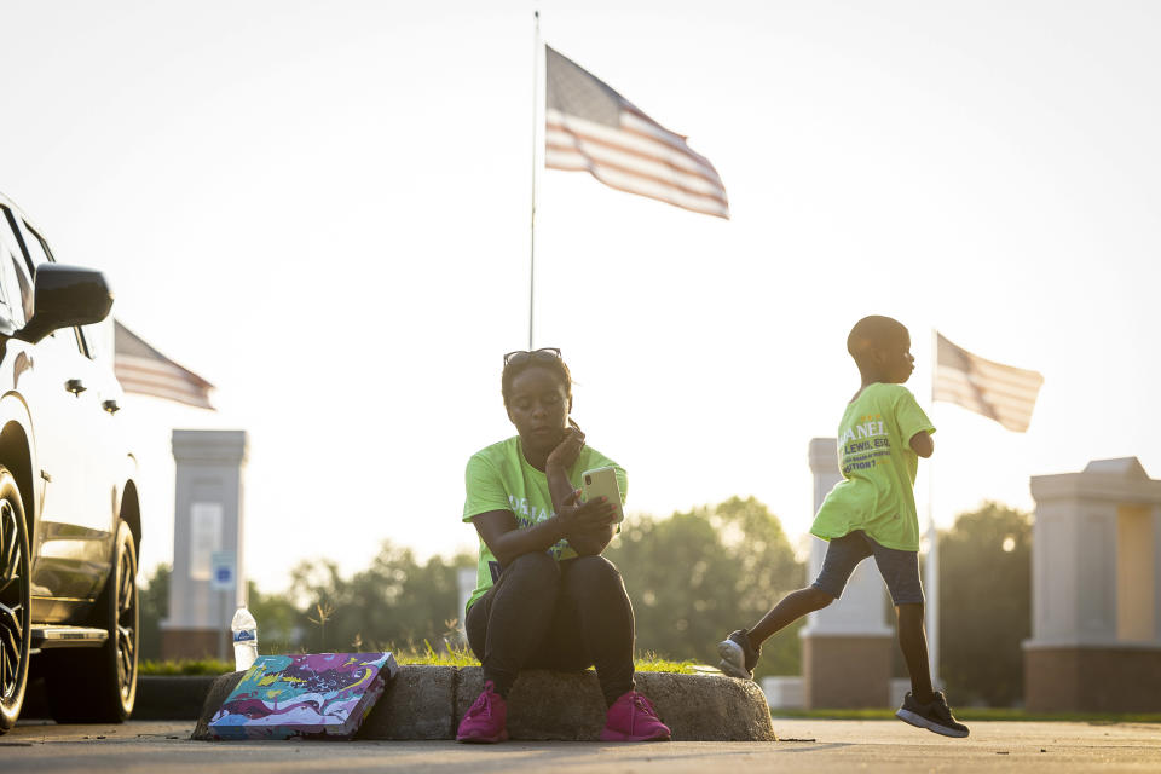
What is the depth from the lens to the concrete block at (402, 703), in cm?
635.5
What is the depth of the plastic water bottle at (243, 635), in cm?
811.7
